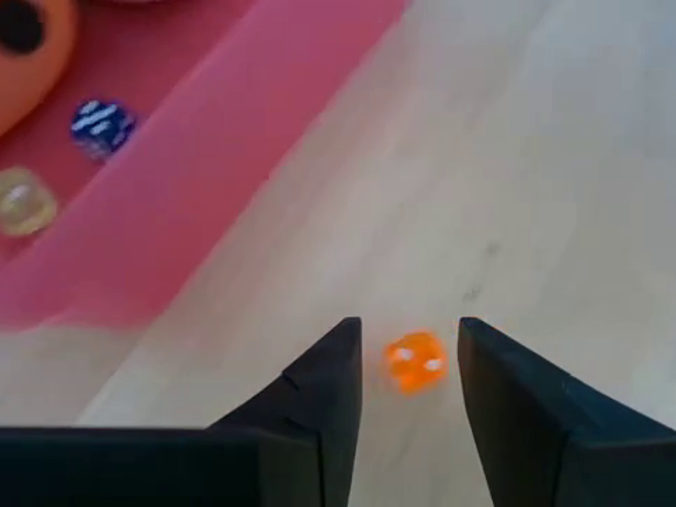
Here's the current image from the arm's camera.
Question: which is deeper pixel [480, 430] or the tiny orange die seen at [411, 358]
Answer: tiny orange die seen at [411, 358]

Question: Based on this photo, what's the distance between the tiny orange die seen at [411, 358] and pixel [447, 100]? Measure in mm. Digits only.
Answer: 102

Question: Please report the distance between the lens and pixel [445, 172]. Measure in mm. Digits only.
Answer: 164

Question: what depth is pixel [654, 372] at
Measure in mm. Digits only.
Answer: 140

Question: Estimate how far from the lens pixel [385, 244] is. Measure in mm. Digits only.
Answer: 153

